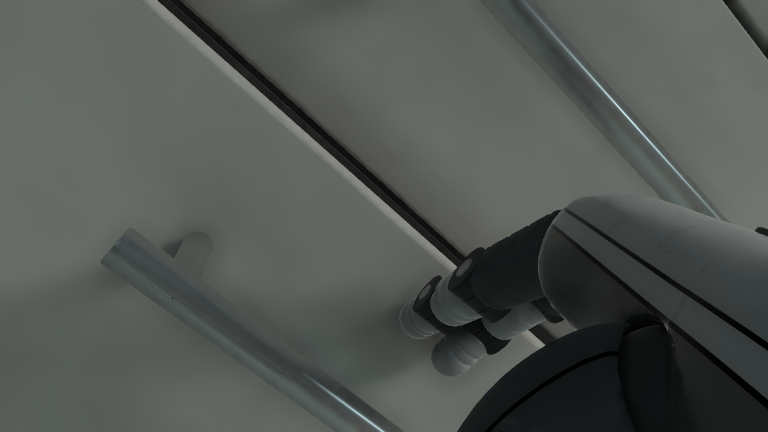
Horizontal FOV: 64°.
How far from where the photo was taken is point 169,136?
0.629 feet

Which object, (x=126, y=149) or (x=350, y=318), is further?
(x=350, y=318)

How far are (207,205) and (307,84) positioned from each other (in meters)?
0.060

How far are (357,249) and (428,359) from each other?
5.1 centimetres

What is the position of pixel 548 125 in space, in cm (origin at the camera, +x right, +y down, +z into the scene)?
(6.5, -3.6, 24.3)

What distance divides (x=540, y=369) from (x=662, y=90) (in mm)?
197

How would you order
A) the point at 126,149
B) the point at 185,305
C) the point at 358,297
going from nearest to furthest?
the point at 185,305 → the point at 126,149 → the point at 358,297

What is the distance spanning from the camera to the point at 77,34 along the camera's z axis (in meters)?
0.180

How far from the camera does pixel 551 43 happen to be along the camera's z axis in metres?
0.190

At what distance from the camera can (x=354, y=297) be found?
0.707ft

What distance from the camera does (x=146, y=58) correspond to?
18.4 cm

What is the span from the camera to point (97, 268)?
0.200 metres

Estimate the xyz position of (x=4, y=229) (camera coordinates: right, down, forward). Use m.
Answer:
(-0.119, 0.004, 0.193)

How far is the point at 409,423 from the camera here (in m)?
0.233

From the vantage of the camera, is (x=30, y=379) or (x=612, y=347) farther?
(x=30, y=379)

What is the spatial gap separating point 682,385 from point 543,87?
184 millimetres

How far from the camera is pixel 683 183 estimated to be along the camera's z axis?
0.210 m

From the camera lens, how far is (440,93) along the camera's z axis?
234 millimetres

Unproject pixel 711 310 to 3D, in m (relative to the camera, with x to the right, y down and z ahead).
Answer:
(0.039, 0.011, 0.073)

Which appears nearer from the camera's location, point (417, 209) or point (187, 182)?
point (187, 182)

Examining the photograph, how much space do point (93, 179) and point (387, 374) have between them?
0.121 metres

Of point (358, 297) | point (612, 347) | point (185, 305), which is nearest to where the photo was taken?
point (612, 347)
